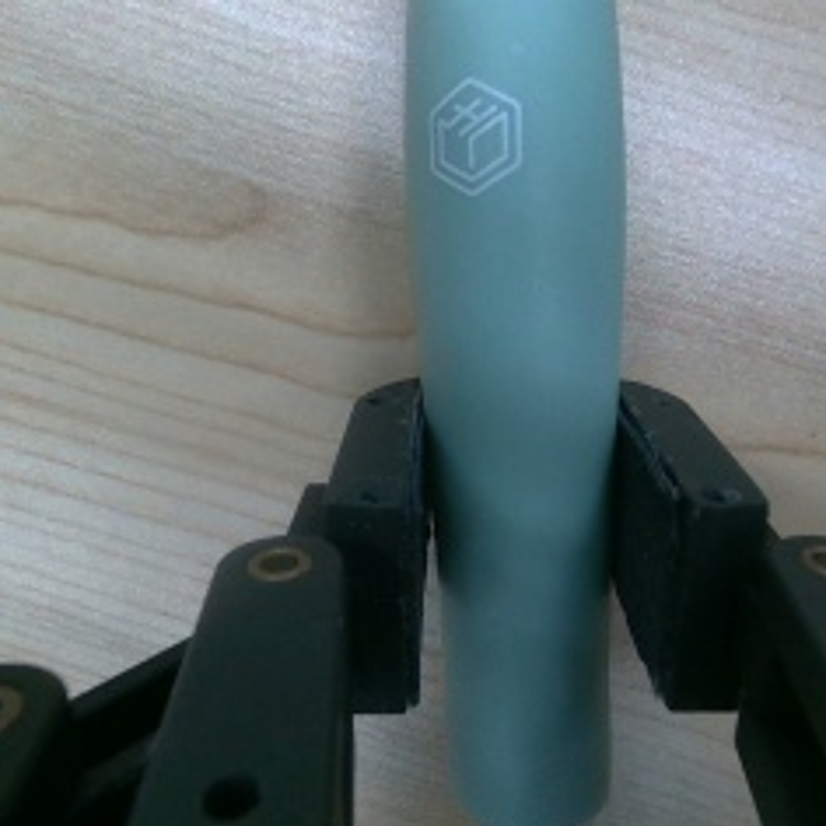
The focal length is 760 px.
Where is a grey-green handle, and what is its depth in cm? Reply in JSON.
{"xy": [512, 71], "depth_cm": 6.9}
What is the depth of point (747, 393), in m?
0.11
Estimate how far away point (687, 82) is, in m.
0.10
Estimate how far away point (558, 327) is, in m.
0.07
